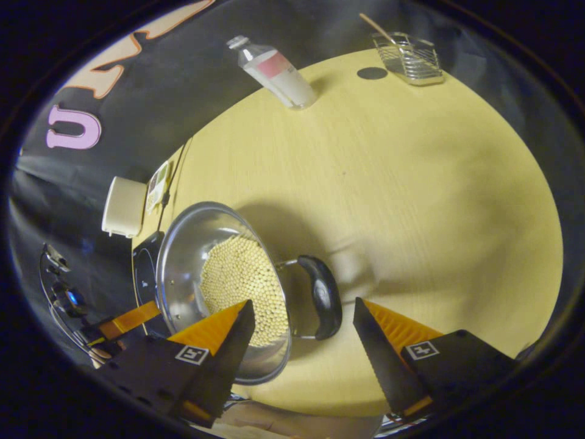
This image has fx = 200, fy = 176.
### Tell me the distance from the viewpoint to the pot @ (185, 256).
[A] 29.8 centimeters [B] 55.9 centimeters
A

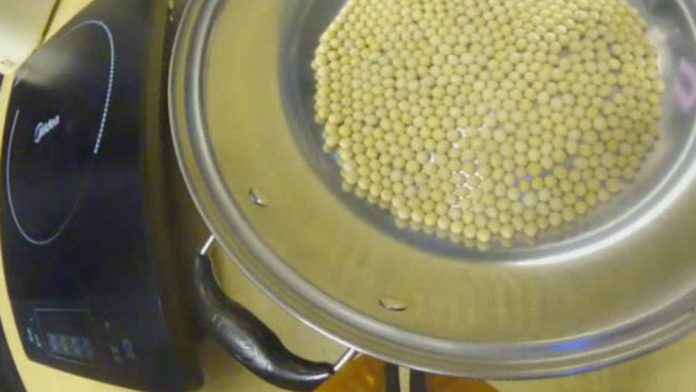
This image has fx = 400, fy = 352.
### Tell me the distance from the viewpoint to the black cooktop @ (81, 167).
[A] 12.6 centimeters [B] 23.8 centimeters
B

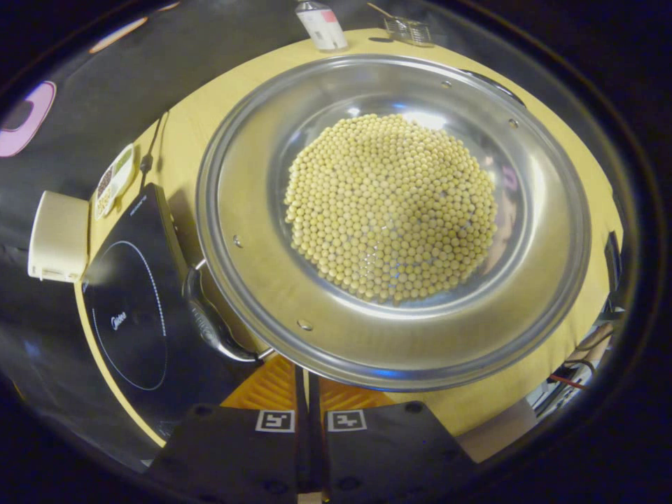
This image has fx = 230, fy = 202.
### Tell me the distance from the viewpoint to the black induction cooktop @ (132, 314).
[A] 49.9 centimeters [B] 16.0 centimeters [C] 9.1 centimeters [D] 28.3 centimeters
B

